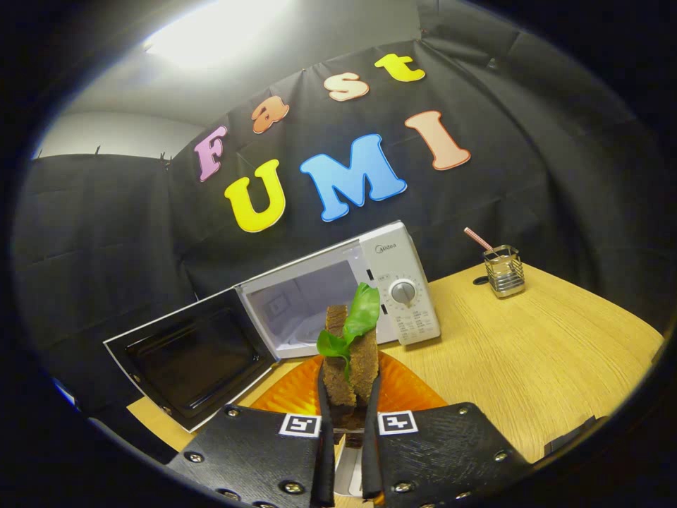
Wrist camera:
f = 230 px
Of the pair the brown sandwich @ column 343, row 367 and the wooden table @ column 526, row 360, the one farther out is the wooden table.
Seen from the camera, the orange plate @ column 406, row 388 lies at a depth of 0.086 m.
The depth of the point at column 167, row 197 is 1.096 m.
